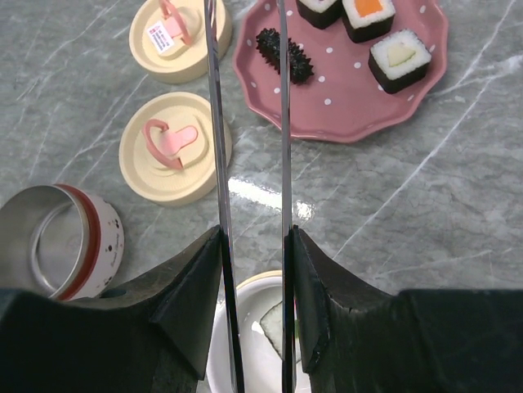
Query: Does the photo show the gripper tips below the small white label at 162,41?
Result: Yes.
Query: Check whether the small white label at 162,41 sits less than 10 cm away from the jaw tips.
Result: No.
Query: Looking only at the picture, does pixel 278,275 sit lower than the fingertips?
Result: Yes.
